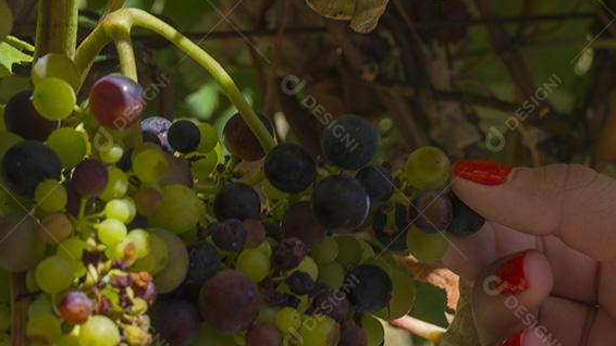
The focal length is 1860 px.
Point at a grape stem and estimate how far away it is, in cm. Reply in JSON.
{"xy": [181, 45], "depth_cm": 42.9}
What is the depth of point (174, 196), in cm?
40.4
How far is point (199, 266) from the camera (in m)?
0.405
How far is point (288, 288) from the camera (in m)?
0.419
